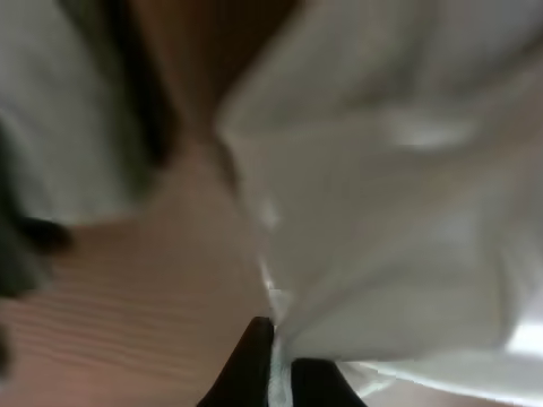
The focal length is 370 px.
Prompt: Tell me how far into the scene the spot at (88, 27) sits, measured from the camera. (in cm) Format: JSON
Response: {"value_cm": 7.5}

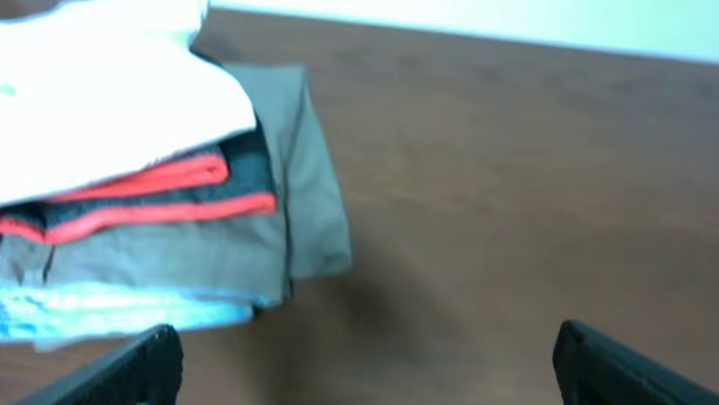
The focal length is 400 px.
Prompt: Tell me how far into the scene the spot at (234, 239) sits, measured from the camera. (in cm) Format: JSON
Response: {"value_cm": 29.6}

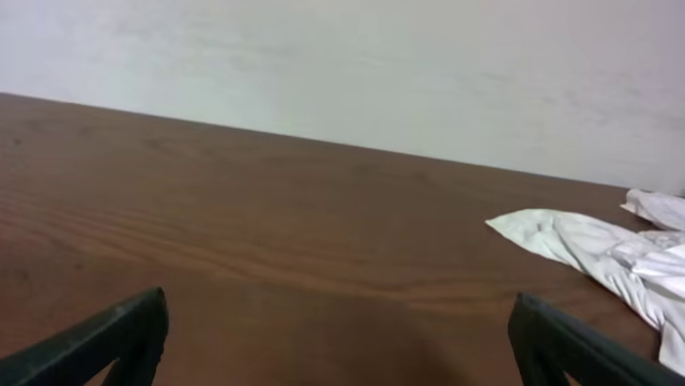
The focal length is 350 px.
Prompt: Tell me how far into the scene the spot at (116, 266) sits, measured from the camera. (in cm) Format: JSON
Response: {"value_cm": 31.4}

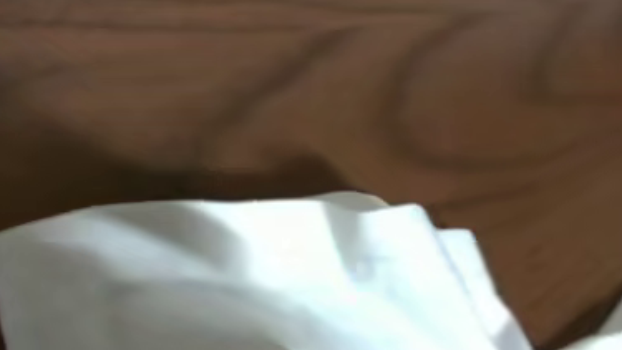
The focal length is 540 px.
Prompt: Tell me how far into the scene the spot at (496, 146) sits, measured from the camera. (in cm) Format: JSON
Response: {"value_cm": 24.2}

